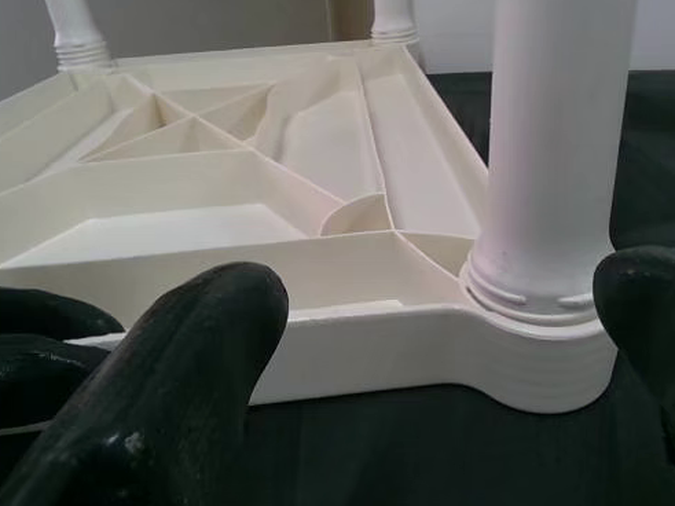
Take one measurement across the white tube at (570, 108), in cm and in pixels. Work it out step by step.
True span ≈ 3.0 cm
Edges: (492, 99), (622, 114)
Span in the image = sqrt((622 - 492)^2 + (114 - 99)^2) = 131 px
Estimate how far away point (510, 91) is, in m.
0.130
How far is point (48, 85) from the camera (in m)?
0.402
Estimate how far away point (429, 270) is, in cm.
17.1
